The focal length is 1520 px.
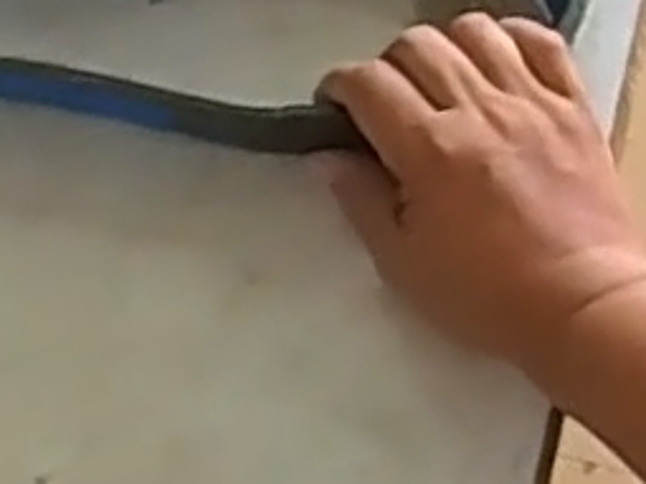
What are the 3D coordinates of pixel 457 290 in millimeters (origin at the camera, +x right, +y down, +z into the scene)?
(46, 16, 521)

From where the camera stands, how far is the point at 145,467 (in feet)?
1.748

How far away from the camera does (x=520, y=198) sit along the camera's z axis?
0.509 m

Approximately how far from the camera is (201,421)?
53.9 cm

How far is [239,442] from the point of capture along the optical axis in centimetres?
53.6

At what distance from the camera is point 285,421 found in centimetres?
53.8

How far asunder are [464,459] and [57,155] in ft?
0.615

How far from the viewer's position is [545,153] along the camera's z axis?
20.29 inches

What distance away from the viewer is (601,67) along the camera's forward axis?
0.600 meters

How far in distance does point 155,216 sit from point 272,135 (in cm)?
5.2

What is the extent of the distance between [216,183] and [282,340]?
0.214ft

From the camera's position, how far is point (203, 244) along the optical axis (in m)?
0.561

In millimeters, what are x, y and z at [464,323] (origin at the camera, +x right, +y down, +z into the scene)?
(49, 28, 526)

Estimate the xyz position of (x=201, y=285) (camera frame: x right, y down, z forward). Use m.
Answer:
(-0.044, 0.015, 0.556)

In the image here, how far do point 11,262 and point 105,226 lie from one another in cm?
3.5

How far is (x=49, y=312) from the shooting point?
0.552 m

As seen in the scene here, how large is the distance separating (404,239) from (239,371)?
75 millimetres
